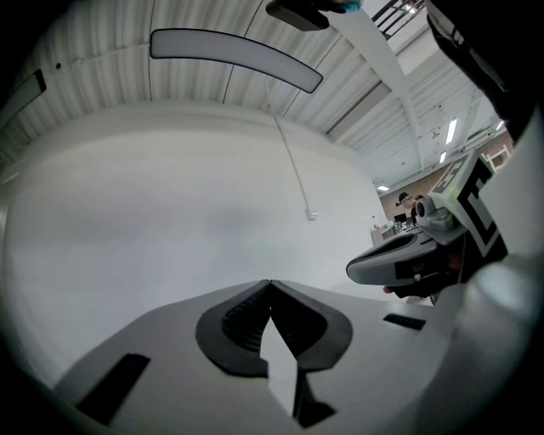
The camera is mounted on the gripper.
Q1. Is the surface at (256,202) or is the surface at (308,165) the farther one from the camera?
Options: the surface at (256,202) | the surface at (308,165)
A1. the surface at (308,165)

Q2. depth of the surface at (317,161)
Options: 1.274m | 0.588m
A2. 1.274m

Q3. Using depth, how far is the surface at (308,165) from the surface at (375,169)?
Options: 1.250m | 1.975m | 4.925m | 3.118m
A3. 3.118m

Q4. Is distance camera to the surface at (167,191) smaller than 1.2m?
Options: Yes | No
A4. Yes

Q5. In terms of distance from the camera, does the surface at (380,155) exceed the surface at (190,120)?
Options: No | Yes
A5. Yes

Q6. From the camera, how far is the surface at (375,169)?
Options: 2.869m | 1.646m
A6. 2.869m

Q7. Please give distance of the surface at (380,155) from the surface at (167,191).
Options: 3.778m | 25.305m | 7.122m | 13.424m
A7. 3.778m

